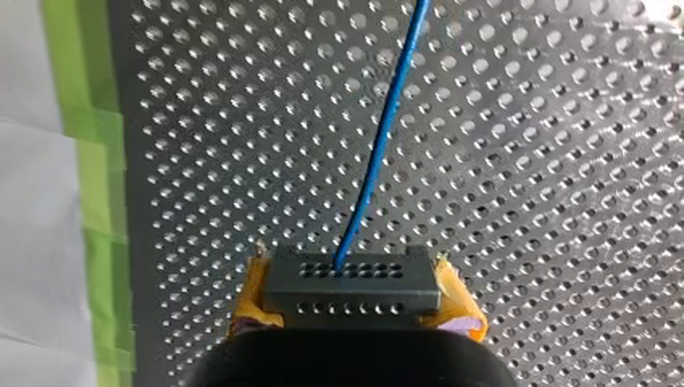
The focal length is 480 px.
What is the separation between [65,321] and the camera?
18.39 inches

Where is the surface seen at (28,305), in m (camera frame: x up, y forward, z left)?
(-0.095, 0.471, 0.305)

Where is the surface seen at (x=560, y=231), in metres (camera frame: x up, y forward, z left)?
(-0.017, 0.342, -0.152)

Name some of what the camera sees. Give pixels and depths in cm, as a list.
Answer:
- grey connector (350, 278): 11.8 cm

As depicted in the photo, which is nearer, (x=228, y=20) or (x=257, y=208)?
(x=228, y=20)

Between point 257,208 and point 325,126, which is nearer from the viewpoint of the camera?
point 325,126

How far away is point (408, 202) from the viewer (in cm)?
35.3

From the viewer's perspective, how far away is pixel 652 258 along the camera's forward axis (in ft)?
1.12

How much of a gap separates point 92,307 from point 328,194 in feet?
0.85

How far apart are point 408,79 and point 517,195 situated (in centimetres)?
11.0

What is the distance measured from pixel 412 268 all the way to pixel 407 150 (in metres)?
0.23

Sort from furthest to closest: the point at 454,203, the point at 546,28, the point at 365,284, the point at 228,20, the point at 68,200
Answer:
1. the point at 68,200
2. the point at 454,203
3. the point at 228,20
4. the point at 546,28
5. the point at 365,284

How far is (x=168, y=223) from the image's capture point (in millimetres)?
396

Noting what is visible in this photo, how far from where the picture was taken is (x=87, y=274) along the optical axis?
0.43 meters

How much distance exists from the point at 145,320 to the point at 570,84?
1.292 ft

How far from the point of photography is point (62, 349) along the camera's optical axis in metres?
0.48

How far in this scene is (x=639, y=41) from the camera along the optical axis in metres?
0.29

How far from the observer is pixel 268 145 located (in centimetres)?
35.3
